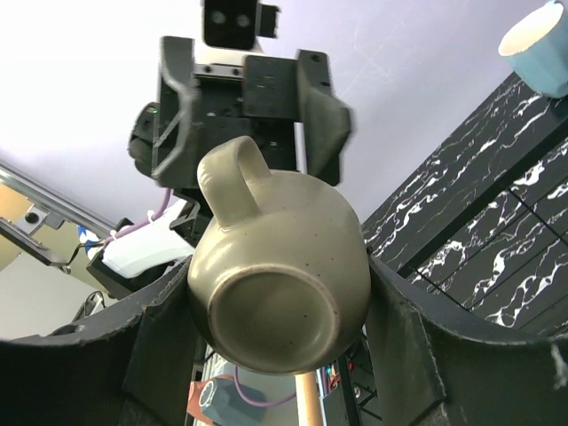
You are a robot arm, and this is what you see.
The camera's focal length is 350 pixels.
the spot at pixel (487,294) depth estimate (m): 0.433
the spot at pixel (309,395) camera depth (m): 0.295
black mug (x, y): No black mug in this image
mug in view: 1
